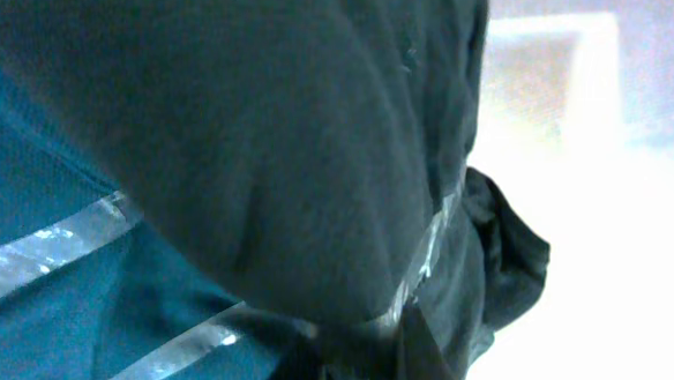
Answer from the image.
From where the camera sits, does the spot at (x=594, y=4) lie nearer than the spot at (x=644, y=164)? yes
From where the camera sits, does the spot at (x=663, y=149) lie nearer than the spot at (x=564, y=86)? no
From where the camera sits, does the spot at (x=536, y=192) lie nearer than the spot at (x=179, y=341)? no
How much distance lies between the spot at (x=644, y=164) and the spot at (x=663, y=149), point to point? 0.018m
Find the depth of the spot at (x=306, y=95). 0.106m
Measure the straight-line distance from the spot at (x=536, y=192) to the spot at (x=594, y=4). 0.115m
